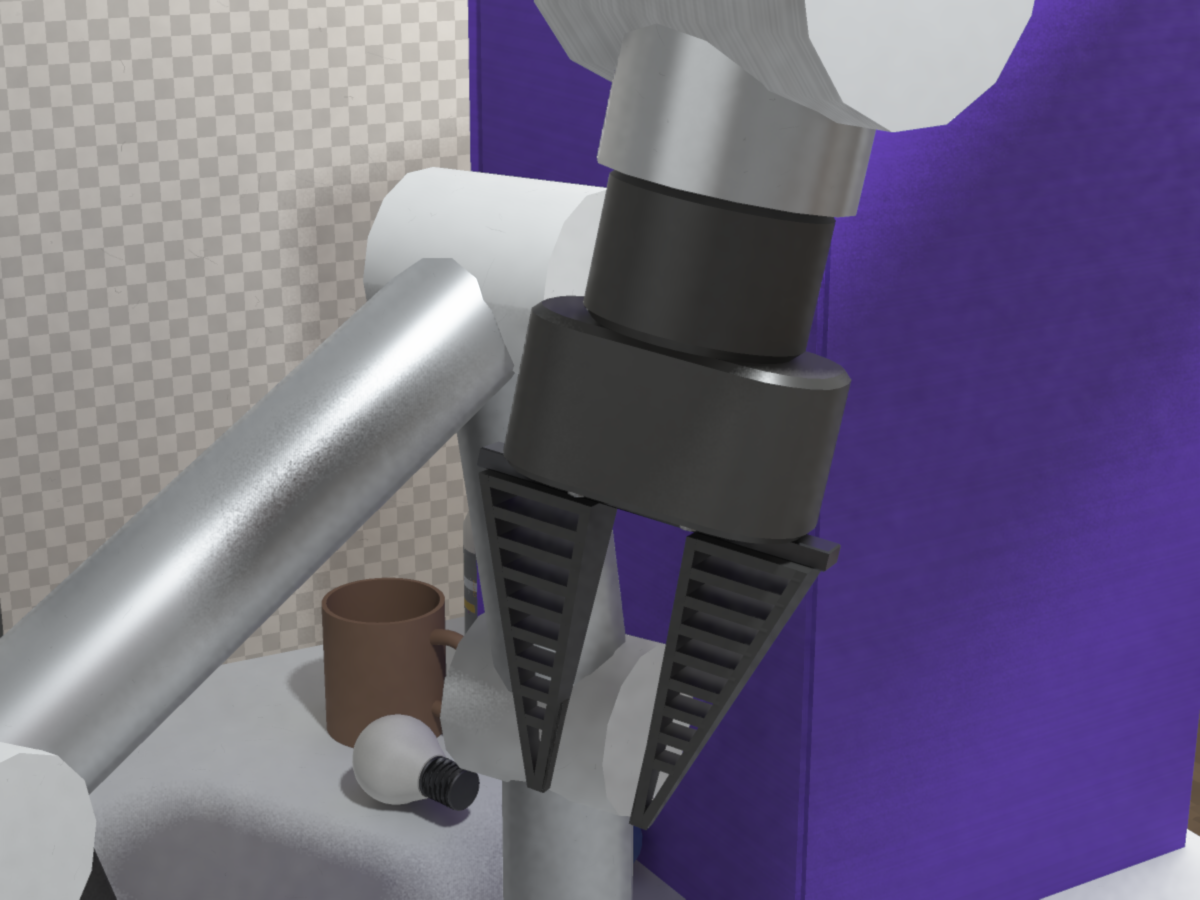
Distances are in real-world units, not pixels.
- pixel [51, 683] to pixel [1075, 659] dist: 594 millimetres
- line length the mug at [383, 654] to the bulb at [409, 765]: 97 millimetres
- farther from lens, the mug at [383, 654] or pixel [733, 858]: The mug at [383, 654]
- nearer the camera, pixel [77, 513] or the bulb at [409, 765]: The bulb at [409, 765]
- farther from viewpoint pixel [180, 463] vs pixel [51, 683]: Pixel [180, 463]
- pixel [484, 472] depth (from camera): 595 millimetres
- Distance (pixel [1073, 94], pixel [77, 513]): 927 millimetres
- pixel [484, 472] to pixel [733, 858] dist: 522 millimetres
